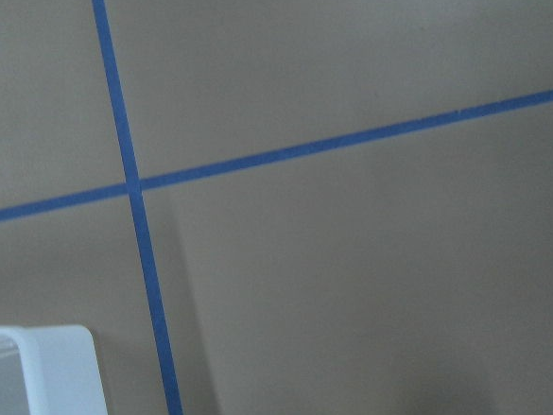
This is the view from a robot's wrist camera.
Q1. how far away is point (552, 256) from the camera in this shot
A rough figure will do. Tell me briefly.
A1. It's 34 cm away.

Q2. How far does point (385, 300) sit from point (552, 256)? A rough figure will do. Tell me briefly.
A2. Close to 14 cm.

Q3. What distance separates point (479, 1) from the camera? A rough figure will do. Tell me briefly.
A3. Roughly 38 cm from the viewpoint.

